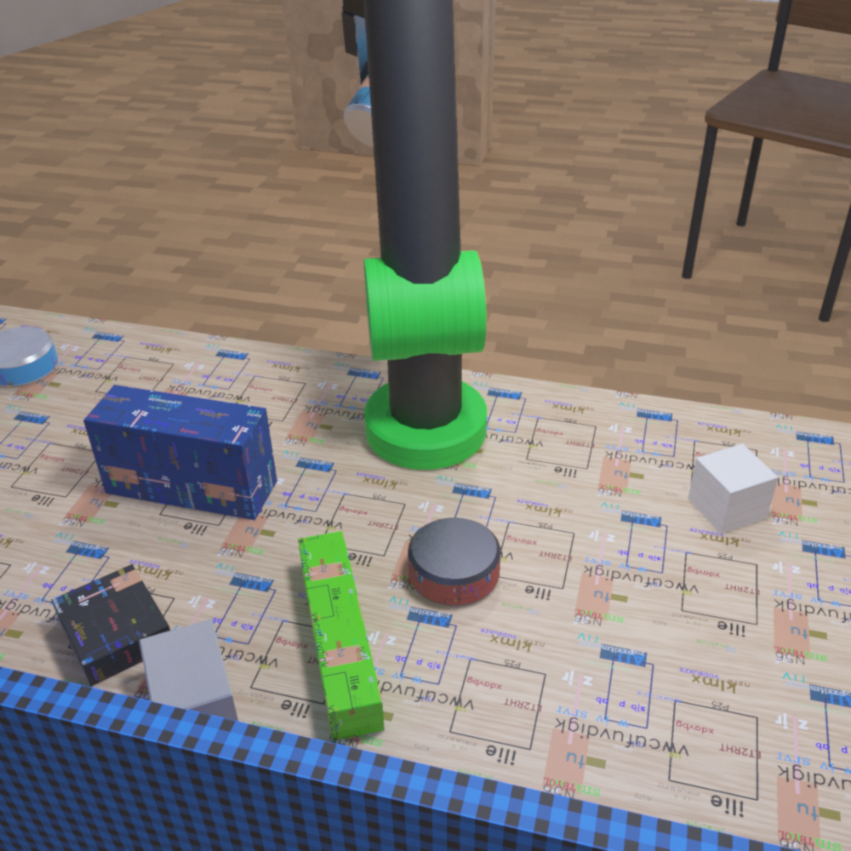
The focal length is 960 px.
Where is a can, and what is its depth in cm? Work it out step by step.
Position in the image: (454, 561)
Opposite edges: (408, 561), (499, 561)
Apparent size = 499 − 408 = 91 px
Real size ≈ 8.2 cm
Depth = focal length × real size ÷ apparent size = 960 × 8.2 ÷ 91 = 86.5 cm
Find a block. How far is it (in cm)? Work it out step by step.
Position in the image: (188, 671)
Opposite edges: (148, 690), (224, 669)
Apparent size = √((224 − 148)² + (690 − 669)²) = 79 px
Real size ≈ 6.0 cm
Depth = focal length × real size ÷ apparent size = 960 × 6.0 ÷ 79 = 72.9 cm
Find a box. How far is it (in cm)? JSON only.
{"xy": [109, 622], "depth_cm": 81.8}
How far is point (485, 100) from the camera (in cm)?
317.6
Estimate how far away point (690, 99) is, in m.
3.701
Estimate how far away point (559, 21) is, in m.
4.516
